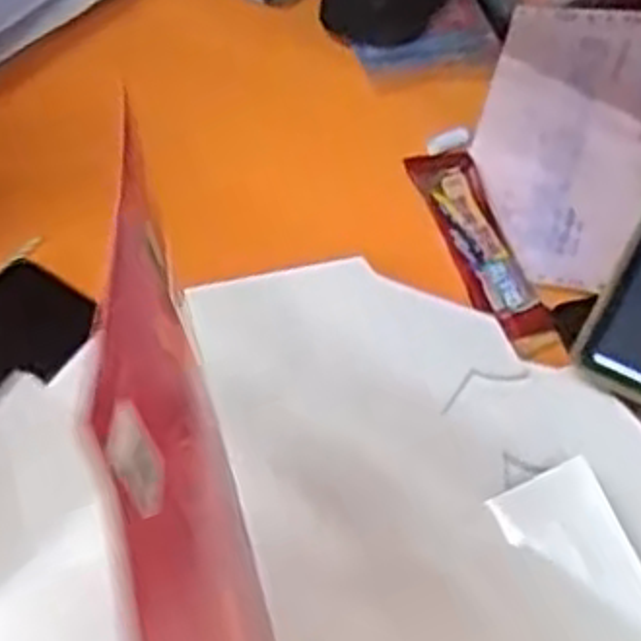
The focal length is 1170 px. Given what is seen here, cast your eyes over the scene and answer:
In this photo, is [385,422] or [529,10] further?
[529,10]

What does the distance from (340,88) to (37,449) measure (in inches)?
19.33

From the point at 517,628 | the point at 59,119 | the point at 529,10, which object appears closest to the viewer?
the point at 517,628

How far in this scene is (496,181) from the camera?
0.843m

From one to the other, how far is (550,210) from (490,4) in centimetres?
19.3

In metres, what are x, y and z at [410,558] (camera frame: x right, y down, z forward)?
(0.046, 0.124, 0.629)

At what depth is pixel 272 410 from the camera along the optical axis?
0.656 m

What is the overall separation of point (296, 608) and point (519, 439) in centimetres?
16.7

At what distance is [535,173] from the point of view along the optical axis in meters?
0.837

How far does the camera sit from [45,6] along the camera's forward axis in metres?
0.855

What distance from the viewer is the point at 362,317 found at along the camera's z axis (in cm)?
71.0

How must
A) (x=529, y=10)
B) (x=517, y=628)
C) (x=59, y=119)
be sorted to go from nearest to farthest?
(x=517, y=628) → (x=59, y=119) → (x=529, y=10)

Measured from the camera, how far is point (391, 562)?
0.626 meters

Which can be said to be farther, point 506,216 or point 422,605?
point 506,216

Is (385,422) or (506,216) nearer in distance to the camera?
(385,422)

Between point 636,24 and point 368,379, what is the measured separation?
0.367m

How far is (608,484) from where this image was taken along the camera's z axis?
0.679 meters

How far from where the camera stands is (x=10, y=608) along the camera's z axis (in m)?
0.478

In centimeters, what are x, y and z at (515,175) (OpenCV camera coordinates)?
(13.3, -10.1, 84.0)

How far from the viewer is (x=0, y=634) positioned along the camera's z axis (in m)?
0.478

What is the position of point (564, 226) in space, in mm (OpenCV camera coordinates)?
(163, -64, 826)

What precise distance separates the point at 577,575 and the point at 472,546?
0.053 meters

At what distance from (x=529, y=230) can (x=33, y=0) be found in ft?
1.299
